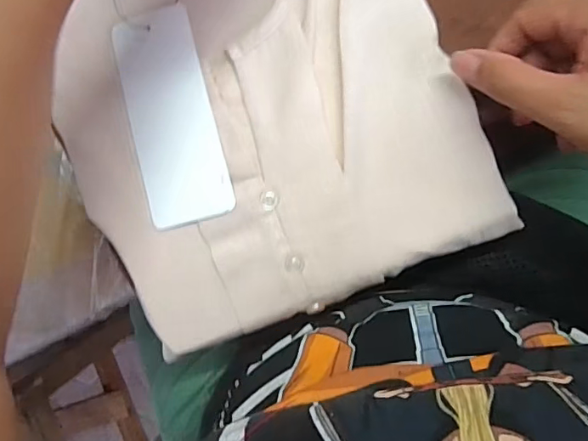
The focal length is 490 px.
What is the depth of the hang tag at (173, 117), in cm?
26.8
